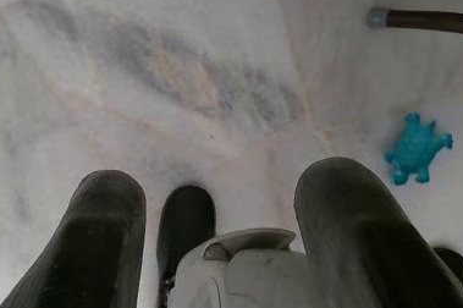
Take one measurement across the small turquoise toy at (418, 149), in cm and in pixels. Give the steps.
Actual span ≈ 9.3 cm
Edge pixels: (400, 184), (434, 121)
Span in pixels = √((434 - 400)² + (184 - 121)²) = 72 px
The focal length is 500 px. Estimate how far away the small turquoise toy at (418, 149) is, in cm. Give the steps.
Depth = focal length × actual span / span in pixels = 500 × 9.3 / 72 = 64.6 cm
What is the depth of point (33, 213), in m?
0.64
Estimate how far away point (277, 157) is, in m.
0.64
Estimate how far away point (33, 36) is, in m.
0.63
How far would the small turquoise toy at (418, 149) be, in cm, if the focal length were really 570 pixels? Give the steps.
Depth = focal length × actual span / span in pixels = 570 × 9.3 / 72 = 73.6 cm
